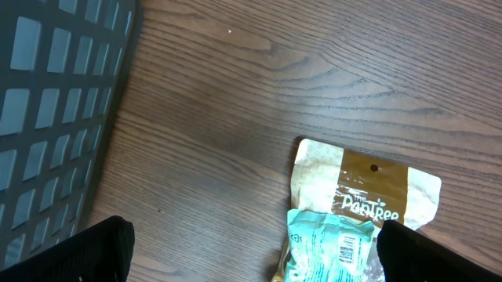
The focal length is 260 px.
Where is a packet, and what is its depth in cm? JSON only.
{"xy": [330, 241], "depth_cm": 23.5}
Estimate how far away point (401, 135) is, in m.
0.263
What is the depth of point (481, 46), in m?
0.244
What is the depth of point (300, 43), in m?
0.254
